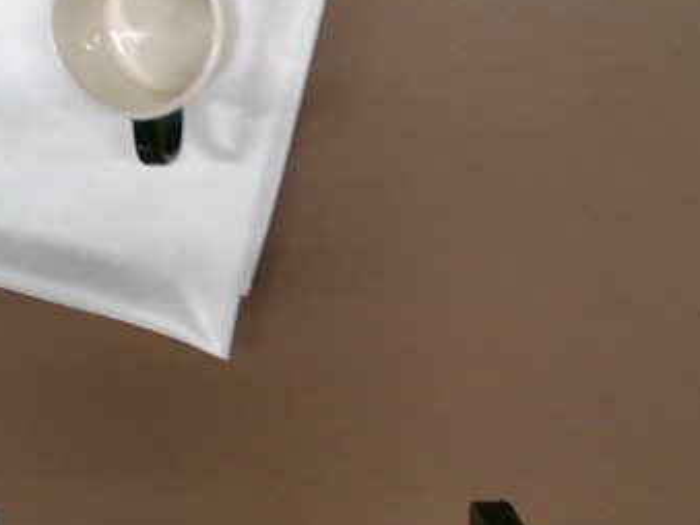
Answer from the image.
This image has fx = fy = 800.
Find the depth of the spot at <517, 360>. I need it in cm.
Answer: 53.5 centimeters
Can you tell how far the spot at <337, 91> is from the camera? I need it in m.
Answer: 0.490 meters
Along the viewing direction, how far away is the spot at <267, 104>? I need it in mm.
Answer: 489 millimeters
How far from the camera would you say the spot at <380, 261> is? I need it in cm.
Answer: 51.9 centimeters
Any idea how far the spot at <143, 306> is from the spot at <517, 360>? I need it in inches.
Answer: 9.8 inches
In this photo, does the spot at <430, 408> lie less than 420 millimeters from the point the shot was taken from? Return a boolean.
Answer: False
